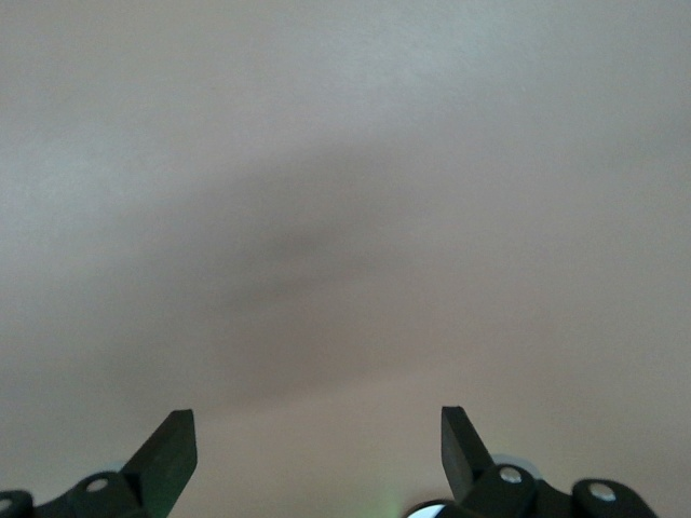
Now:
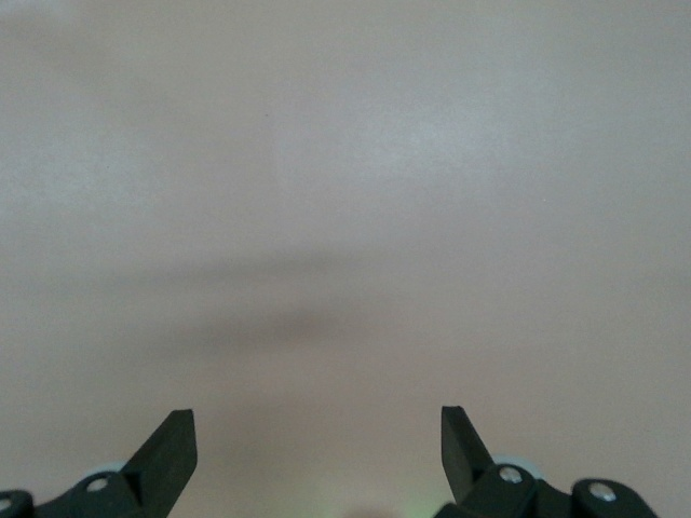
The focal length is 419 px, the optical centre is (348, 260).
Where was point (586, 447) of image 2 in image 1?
[671, 393]
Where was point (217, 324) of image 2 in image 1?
[225, 344]
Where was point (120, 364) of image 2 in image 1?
[137, 402]
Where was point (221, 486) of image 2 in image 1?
[277, 495]
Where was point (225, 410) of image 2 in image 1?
[259, 427]
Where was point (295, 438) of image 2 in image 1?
[341, 440]
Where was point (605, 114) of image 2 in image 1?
out of view
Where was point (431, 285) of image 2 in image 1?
[461, 253]
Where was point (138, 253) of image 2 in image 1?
[115, 286]
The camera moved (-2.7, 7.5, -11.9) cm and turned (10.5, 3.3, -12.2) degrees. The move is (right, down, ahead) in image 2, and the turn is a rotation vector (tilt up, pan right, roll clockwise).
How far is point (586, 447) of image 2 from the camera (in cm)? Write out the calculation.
Same point in image 1: (671, 393)
Lens distortion: small
Without the rotation = (671, 393) rotated by (-10.5, -3.3, 12.2) degrees = (617, 544)
Parallax in y = 544 − 447 = 97 px
Pixels from centre = 544 − 260 = 284 px
Depth = (focal length × move down − pixels from centre × move ahead) / parallax = (419 × 7.5 − 284 × (-11.9)) / 97 = (3142.5 − (-3379.6)) / 97 = 6522.1 / 97 = 67.2 cm
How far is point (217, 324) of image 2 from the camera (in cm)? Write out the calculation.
Same point in image 1: (225, 344)
Lens distortion: small
Without the rotation = (225, 344) rotated by (-10.5, -3.3, 12.2) degrees = (167, 397)
Parallax in y = 397 − 324 = 73 px
Pixels from centre = 397 − 260 = 137 px
Depth = (focal length × move down − pixels from centre × move ahead) / parallax = (419 × 7.5 − 137 × (-11.9)) / 73 = (3142.5 − (-1630.3)) / 73 = 4772.8 / 73 = 65.4 cm
